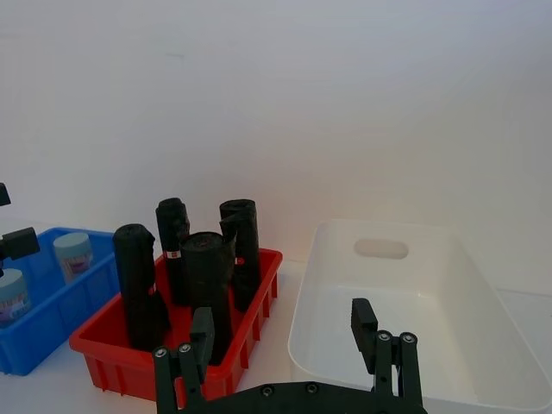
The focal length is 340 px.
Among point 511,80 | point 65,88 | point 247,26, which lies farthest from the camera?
point 65,88

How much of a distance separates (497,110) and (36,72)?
0.774 metres

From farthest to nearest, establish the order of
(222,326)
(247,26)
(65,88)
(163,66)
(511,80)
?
(65,88)
(163,66)
(247,26)
(511,80)
(222,326)

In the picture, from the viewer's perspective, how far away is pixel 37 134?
0.682 m

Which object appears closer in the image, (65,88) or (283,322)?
(283,322)

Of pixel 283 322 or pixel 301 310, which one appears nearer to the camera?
pixel 301 310

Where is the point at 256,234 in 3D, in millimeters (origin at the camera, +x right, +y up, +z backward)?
(-24, -36, -459)

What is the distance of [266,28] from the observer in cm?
49.7

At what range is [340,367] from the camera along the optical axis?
0.405 metres

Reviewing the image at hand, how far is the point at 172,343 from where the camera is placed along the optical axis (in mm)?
435

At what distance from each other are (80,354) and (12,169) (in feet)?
1.742

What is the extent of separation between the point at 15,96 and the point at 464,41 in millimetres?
785

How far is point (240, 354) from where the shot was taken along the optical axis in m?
0.376

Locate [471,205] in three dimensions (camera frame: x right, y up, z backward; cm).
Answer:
(29.6, 0.3, -50.7)

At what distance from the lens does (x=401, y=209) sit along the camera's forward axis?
1.770 ft

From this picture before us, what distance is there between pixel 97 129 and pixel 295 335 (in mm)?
550

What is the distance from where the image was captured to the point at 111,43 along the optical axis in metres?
0.571

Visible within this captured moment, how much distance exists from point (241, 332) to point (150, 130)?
41.6cm

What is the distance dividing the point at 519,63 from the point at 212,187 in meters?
0.489

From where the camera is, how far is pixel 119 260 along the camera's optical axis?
0.366 metres

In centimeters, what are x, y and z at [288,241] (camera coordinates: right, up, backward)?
(2.6, -6.3, -62.1)

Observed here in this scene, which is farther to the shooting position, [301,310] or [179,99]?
[179,99]

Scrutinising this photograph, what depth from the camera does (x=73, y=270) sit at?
52.5cm
